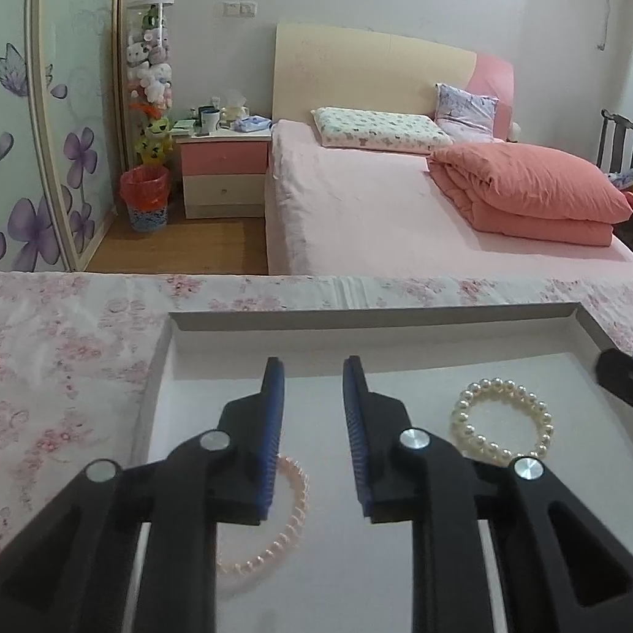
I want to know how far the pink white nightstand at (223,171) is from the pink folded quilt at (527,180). 1358 mm
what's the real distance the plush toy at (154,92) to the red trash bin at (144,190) 513 mm
